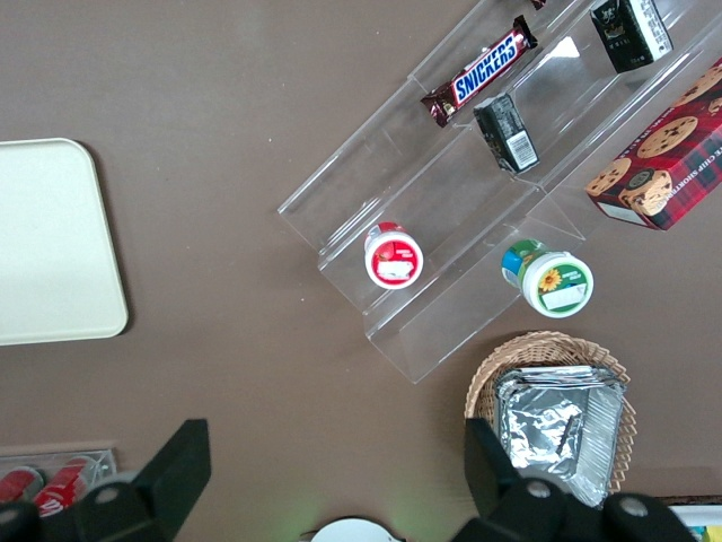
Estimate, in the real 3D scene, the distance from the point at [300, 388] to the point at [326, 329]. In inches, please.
That's roughly 3.9 inches.
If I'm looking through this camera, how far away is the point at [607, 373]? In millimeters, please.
It's about 570 millimeters away.
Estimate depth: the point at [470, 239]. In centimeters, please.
Close to 58.5 centimeters.
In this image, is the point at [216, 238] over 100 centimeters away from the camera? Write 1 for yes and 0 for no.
0
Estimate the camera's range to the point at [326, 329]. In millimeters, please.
Approximately 620 millimeters.
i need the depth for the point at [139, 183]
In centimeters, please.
Maybe 55.6 centimeters.
